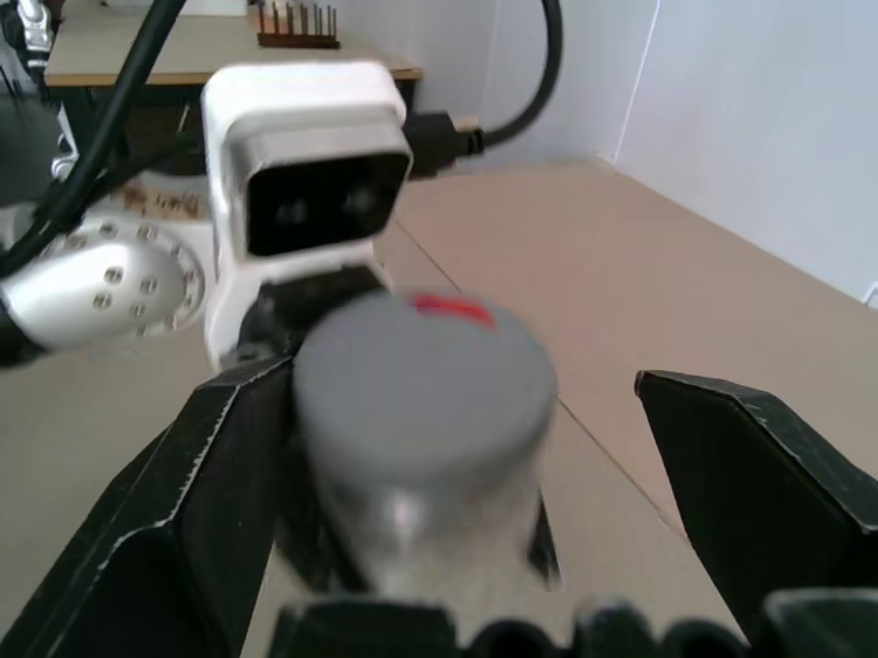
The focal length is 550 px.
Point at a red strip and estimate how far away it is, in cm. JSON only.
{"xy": [458, 307], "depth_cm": 10.6}
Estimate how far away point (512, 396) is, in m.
0.088
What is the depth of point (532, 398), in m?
0.088
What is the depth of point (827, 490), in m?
0.060
